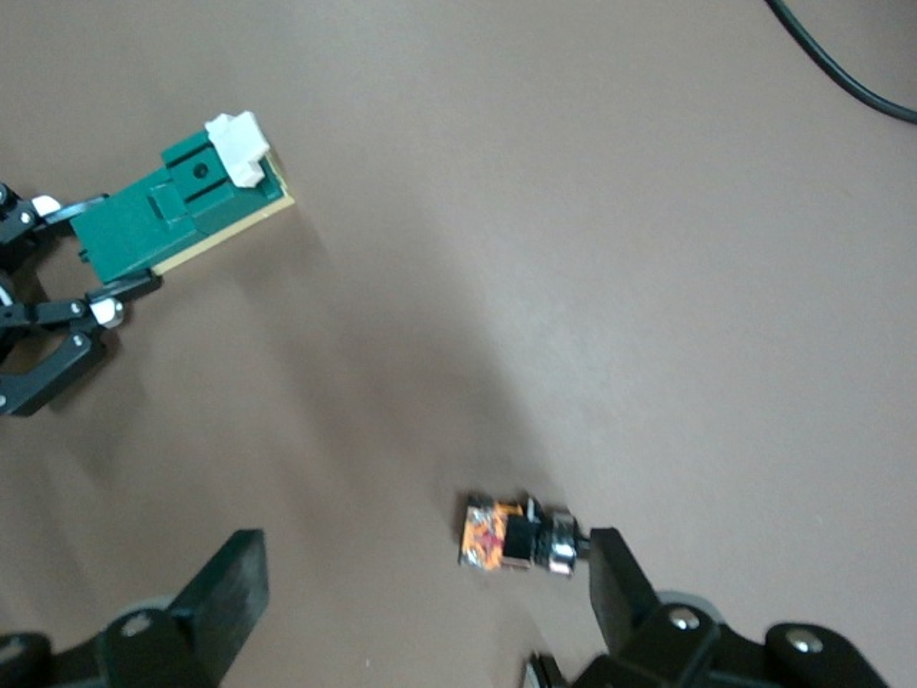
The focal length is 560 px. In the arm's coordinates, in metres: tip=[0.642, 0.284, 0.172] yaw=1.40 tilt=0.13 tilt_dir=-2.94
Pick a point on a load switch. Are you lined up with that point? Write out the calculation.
Load switch: pixel (172, 208)
Where the gripper would land: (456, 444)
Offset right in the picture ≈ -0.160 m
Offset up in the picture ≈ 0.144 m
Picture right, in the arm's axes = (cos(yaw), sin(yaw)) = (cos(1.40), sin(1.40)) = (0.170, 0.985)
Picture up, in the arm's axes = (-sin(yaw), cos(yaw)) = (-0.985, 0.170)
Move = offset right × picture right + offset up × picture up = -0.160 × (0.170, 0.985) + 0.144 × (-0.985, 0.170) = (-0.169, -0.133) m
New position = tip + move = (0.642, 0.284) + (-0.169, -0.133) = (0.473, 0.151) m
Distance to move = √((-0.169)² + (-0.133)²) = 0.215 m
Lined up (within 0.02 m)? 0.215 ≥ 0.02, so no
